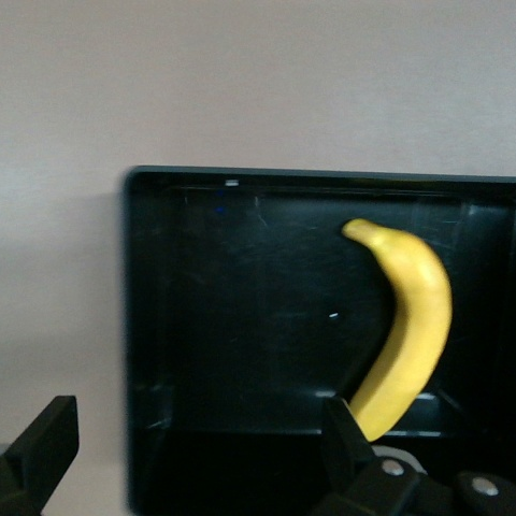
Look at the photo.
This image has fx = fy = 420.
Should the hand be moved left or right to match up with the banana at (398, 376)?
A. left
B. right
B
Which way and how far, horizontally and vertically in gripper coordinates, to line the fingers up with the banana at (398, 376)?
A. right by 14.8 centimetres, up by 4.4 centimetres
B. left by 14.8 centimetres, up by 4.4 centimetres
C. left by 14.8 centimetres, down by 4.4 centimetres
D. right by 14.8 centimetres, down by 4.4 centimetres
D
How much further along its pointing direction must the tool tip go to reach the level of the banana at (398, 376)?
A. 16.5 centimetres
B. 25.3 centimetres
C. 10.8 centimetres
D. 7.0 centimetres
A
